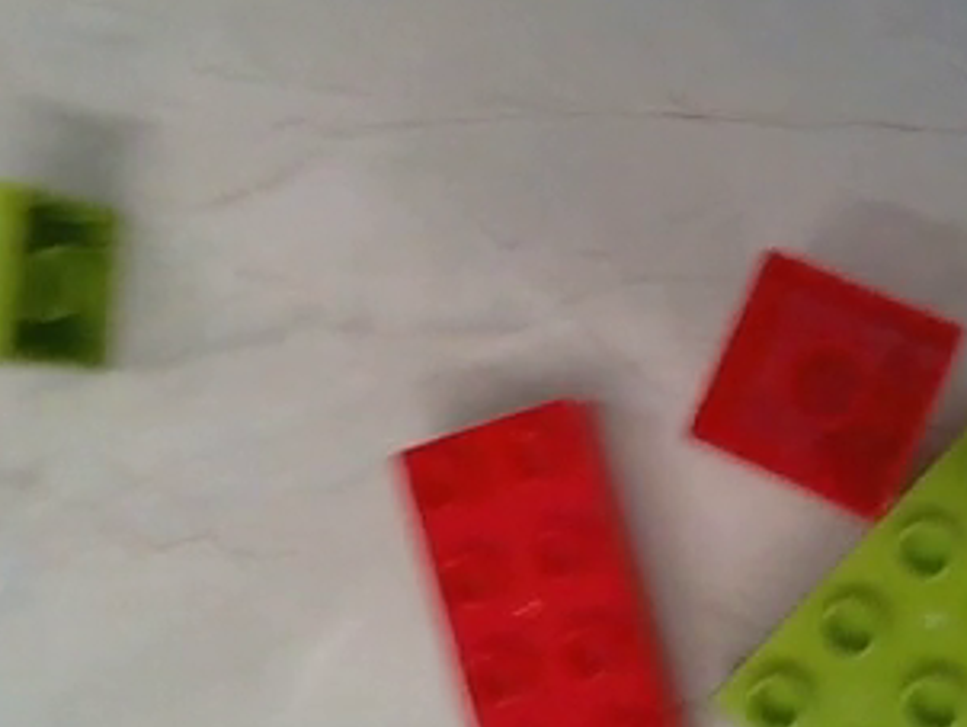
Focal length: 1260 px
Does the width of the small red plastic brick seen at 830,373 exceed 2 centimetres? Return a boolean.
True
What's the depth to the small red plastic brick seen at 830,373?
The camera is separated from the small red plastic brick seen at 830,373 by 18.7 centimetres.
